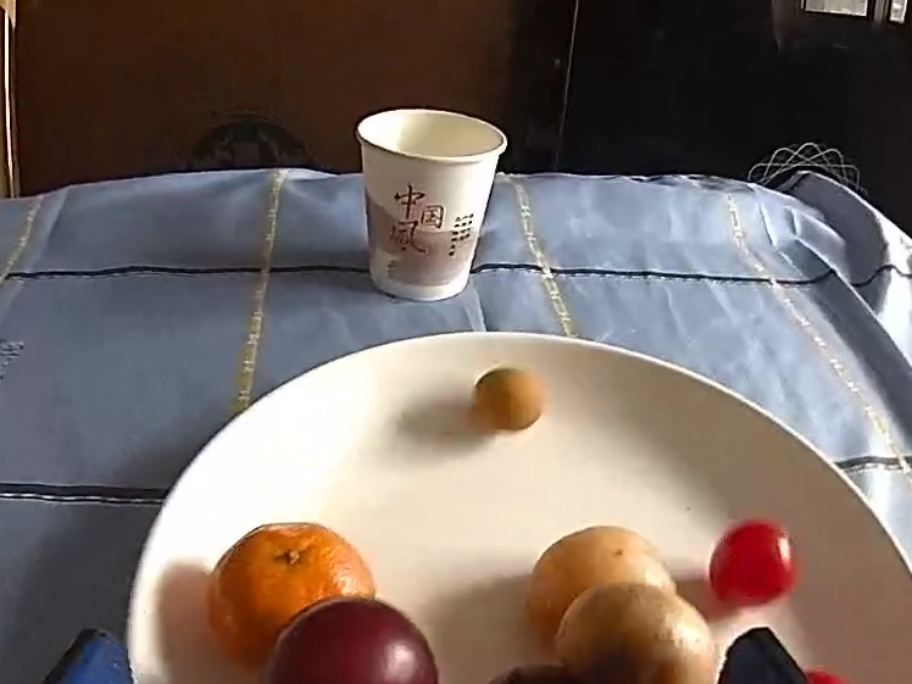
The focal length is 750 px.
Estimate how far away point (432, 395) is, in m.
0.291
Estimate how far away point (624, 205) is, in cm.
46.9
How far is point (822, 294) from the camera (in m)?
0.431
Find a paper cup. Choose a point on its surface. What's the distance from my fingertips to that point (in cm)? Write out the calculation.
Where the fingertips would meet: at (423, 628), depth ~ 13.1 cm
Paper cup: at (433, 218), depth ~ 34.7 cm
Forward = object depth - fingertip depth = 34.7 - 13.1 = 21.6 cm
Right of the fingertips ~ 0.4 cm
Down from the fingertips ~ -13.7 cm
Distance = sqrt(forward**2 + right**2 + down**2) = sqrt(21.6**2 + 0.4**2 + (-13.7)**2) = 25.6 cm
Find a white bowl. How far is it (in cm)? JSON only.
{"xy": [412, 484], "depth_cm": 27.5}
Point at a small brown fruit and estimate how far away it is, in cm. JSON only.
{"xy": [506, 401], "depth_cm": 28.8}
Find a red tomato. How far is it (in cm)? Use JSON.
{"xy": [754, 563], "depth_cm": 22.5}
